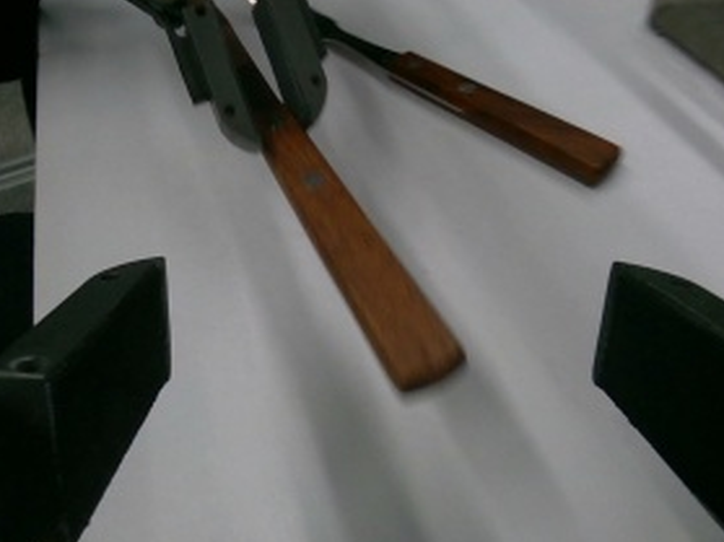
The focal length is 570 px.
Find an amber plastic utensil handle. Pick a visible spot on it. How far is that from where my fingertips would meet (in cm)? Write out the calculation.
Where the fingertips would meet: at (371, 279), depth ~ 11.2 cm
Amber plastic utensil handle: at (577, 151), depth ~ 19.0 cm
Ahead = object depth - fingertip depth = 19.0 - 11.2 = 7.8 cm
Right of the fingertips ~ 7.6 cm
Down from the fingertips ~ -3.9 cm
Total distance = sqrt(ahead**2 + right**2 + down**2) = sqrt(7.8**2 + 7.6**2 + (-3.9)**2) = 11.6 cm
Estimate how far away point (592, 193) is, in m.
0.191
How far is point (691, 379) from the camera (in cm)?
7.6
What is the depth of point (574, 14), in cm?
25.0
